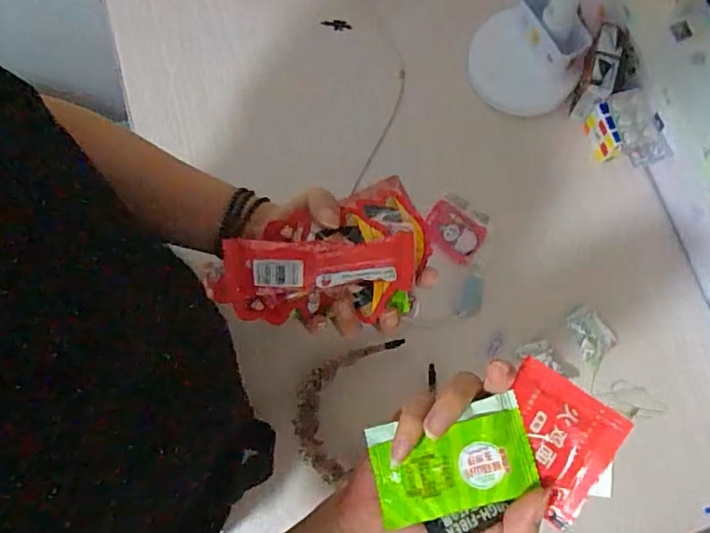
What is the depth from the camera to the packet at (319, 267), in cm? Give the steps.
Edges: (221, 273), (415, 259)
Physical size parallel to the image plane ≈ 12.5 cm
Apparent size = √((415 − 221)² + (273 − 259)²) = 195 px
Focal length ≈ 540 px
Distance = focal length × physical size / apparent size = 540 × 12.5 / 195 = 34.6 cm
